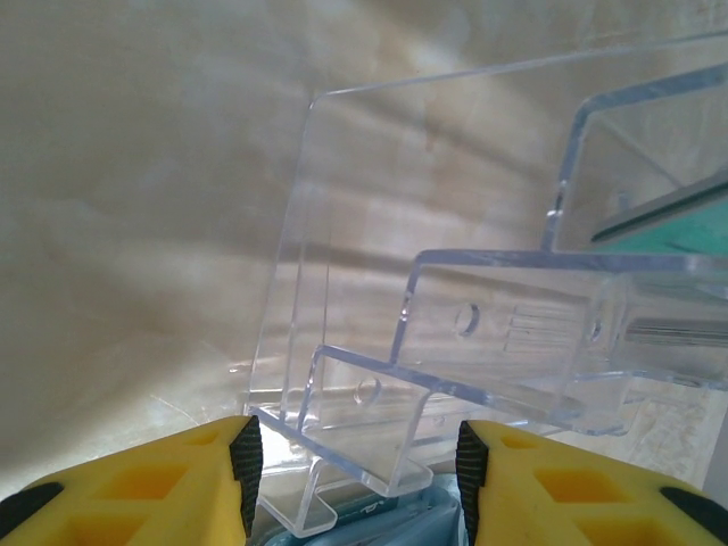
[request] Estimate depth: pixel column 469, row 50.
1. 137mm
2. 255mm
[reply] 1
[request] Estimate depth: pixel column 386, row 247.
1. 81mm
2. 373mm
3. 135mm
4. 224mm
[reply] 3
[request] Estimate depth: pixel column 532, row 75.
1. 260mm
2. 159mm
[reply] 2
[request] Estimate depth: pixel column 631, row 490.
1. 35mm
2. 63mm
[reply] 2
